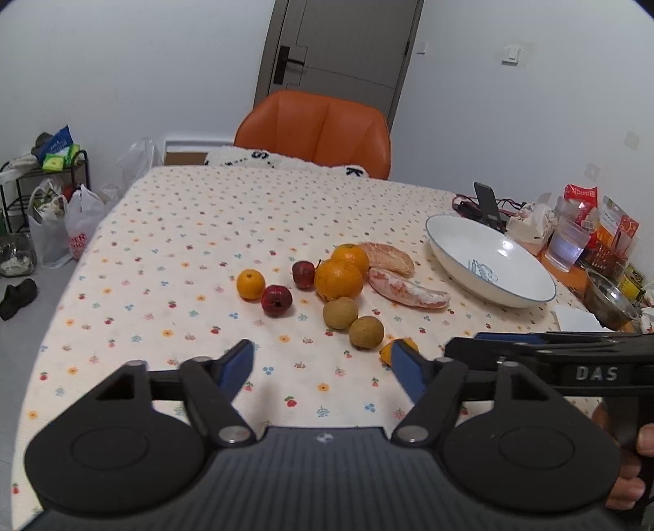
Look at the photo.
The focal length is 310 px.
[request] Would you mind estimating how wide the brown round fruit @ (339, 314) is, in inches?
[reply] I'd say 1.1 inches.
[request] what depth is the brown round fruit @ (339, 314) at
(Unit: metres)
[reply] Maybe 0.234 metres.
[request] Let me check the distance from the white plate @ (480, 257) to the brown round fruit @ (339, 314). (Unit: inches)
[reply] About 11.6 inches apart.
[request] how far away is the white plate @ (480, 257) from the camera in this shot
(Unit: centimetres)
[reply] Somewhere near 41.7 centimetres.
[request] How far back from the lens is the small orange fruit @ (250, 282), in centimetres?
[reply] Looks like 24.3 centimetres.
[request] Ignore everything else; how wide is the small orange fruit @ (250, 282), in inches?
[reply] 1.0 inches, roughly.
